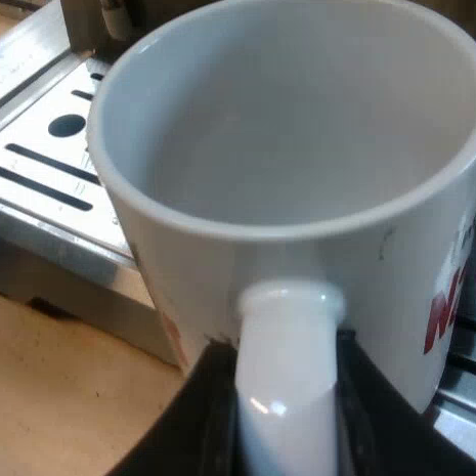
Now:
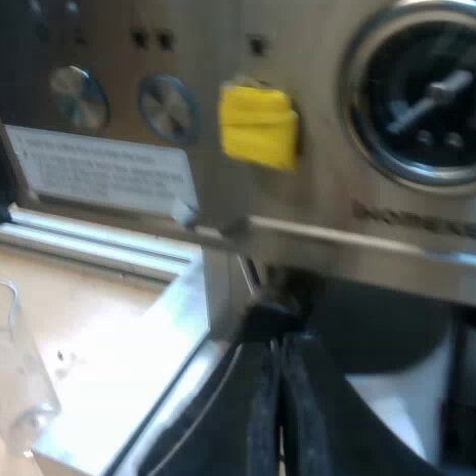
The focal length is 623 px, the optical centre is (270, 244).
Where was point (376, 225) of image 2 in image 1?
out of view
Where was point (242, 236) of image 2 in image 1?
out of view
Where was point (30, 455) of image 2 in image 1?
out of view
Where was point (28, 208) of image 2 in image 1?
out of view
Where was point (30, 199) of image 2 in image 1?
out of view
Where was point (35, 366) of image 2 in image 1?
out of view
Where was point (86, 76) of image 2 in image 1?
out of view
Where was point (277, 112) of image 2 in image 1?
out of view
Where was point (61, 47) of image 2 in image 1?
out of view
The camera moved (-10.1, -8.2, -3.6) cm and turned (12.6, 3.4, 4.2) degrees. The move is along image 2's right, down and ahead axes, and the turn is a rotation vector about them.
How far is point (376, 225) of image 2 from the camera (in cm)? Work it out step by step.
Match in image 1: out of view, so can't triangulate
Depth ≈ 17.2 cm
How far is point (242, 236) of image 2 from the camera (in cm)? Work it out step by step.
Match in image 1: out of view, so can't triangulate
Depth ≈ 19.4 cm
